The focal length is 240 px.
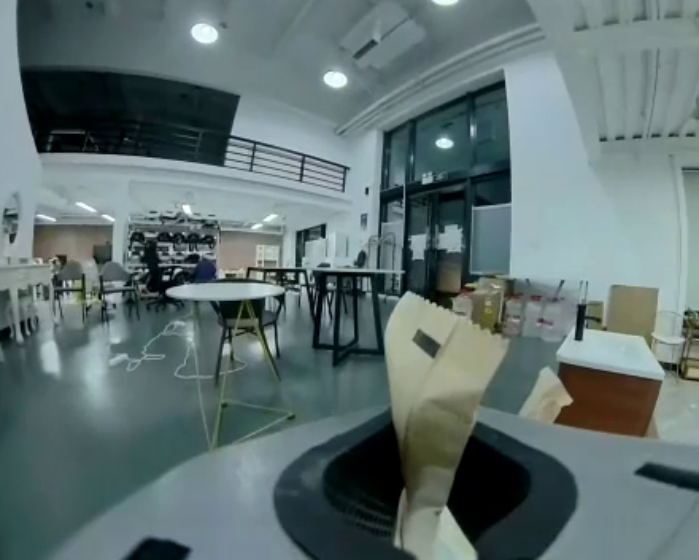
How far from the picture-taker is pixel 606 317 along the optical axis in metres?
1.916

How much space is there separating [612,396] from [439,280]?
14.277 feet

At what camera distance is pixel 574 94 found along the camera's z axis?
1139mm

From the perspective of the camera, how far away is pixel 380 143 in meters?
5.936

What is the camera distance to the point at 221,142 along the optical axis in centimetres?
517.4

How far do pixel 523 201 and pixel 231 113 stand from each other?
265.63 inches

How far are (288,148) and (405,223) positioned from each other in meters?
3.647

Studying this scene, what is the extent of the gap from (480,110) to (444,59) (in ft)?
4.190

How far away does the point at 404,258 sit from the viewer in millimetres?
5383

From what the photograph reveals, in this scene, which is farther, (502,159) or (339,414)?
(502,159)

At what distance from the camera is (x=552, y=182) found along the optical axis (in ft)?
8.100

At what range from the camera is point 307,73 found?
4.927 meters

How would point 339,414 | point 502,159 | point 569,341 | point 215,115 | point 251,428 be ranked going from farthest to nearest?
1. point 215,115
2. point 502,159
3. point 339,414
4. point 251,428
5. point 569,341

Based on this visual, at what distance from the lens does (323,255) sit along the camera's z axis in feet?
24.517

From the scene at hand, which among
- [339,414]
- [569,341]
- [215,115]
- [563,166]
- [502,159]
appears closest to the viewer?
[569,341]

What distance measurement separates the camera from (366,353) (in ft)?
6.959

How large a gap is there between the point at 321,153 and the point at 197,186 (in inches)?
130.16

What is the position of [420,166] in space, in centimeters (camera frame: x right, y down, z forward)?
(154.8, -268.4, 510.5)

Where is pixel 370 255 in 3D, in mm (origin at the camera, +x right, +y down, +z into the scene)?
(533, -633, 6115)

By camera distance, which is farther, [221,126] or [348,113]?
[348,113]

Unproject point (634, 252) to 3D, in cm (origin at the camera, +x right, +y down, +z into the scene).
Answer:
(341.6, -37.2, 161.6)

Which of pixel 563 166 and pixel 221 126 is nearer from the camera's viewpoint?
pixel 563 166

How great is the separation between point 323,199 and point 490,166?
13.955ft
